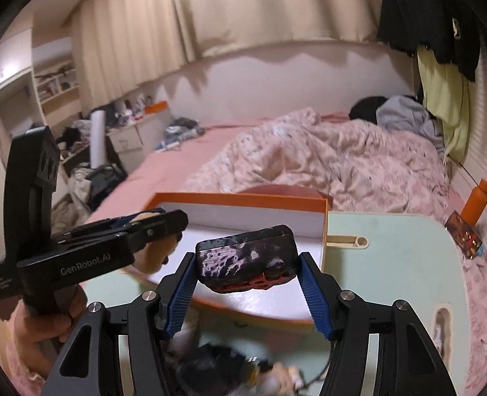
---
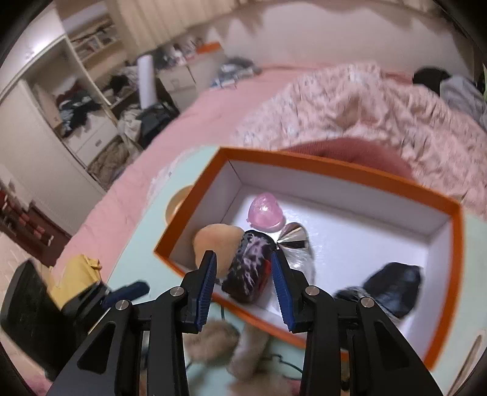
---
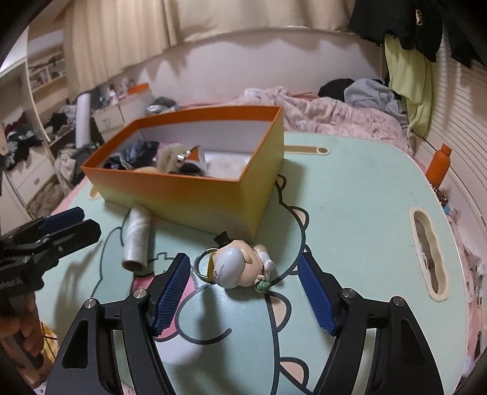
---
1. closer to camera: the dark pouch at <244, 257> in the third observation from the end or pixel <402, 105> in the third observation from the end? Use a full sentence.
The closer one is the dark pouch at <244, 257> in the third observation from the end.
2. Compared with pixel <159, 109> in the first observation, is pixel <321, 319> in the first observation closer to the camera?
yes
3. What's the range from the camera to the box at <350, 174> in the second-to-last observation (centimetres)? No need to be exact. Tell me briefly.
Close to 13 centimetres.
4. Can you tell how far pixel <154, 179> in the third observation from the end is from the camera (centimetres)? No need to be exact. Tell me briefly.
Looks like 102 centimetres.
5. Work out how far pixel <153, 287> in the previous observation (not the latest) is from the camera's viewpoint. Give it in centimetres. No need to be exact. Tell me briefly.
Roughly 21 centimetres.
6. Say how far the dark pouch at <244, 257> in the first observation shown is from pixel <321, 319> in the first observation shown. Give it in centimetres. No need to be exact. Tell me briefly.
Close to 5 centimetres.
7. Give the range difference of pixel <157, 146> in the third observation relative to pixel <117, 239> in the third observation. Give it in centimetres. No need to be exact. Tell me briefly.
Roughly 6 centimetres.
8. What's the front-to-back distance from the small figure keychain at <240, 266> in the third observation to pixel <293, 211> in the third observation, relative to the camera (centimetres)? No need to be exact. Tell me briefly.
Estimated 6 centimetres.
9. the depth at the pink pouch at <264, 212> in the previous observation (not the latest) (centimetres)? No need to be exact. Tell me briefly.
Approximately 20 centimetres.
